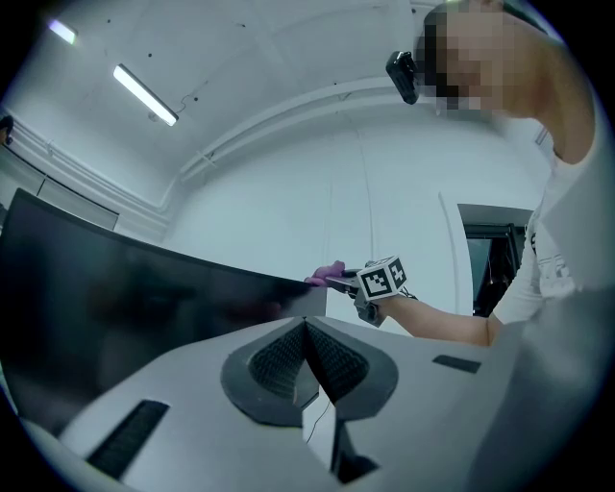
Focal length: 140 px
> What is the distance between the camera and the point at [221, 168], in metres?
2.26 metres
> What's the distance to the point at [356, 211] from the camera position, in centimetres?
101 centimetres
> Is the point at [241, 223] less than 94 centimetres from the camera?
no
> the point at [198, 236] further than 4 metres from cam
no
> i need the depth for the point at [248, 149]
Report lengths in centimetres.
206 centimetres
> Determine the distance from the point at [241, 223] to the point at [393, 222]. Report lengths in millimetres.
1418 millimetres
